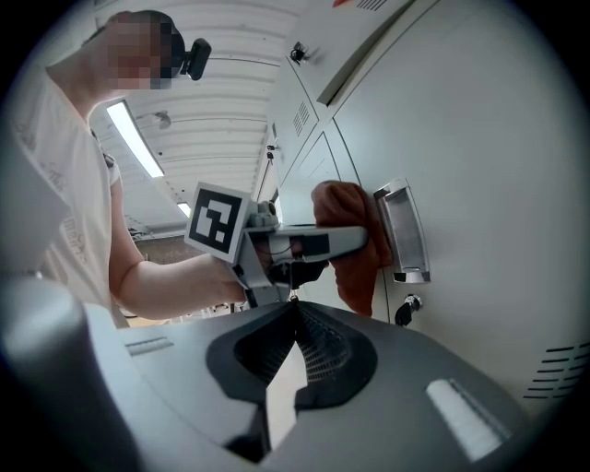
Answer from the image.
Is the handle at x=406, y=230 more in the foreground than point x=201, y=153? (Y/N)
Y.
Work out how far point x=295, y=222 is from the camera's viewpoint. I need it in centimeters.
~36.3 cm.
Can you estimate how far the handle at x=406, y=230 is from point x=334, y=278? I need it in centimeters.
~14.8 cm.
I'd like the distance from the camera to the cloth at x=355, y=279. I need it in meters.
~0.137 m.
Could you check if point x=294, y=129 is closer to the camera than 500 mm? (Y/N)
Y.
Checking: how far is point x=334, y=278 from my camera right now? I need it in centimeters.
~23.3 cm.
